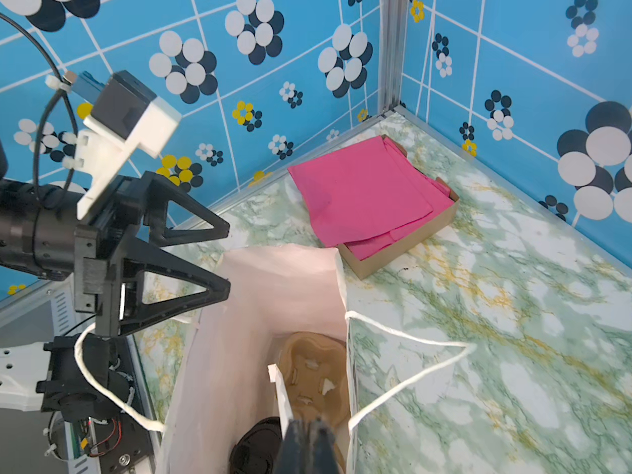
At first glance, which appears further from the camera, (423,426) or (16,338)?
(16,338)

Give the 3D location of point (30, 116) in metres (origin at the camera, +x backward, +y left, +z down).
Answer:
(-0.496, 0.433, -0.171)

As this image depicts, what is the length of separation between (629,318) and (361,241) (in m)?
0.39

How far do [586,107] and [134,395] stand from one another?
789mm

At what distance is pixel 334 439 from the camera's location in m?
0.43

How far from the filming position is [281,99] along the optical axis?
2.353 ft

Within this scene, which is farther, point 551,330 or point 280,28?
point 280,28

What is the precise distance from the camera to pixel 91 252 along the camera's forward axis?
215 millimetres

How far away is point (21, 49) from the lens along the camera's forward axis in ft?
1.47

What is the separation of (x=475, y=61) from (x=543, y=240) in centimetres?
32.3

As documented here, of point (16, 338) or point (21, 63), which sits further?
point (16, 338)

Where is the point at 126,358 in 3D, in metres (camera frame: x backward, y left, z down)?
(-0.546, 0.316, 0.190)

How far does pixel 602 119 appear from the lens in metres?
0.51

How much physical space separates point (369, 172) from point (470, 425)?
420 mm

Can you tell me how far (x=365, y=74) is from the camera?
0.80 meters

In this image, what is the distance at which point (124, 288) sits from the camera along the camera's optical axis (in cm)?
21.5

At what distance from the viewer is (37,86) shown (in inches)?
18.90

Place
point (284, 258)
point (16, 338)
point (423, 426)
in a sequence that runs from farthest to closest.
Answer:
point (16, 338), point (423, 426), point (284, 258)

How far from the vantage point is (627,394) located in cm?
44.3

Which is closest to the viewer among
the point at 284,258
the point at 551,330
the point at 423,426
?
the point at 284,258

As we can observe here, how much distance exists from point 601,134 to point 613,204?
107 millimetres

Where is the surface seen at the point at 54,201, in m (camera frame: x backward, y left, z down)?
(-0.235, 0.188, -0.024)

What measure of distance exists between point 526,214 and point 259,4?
574 mm
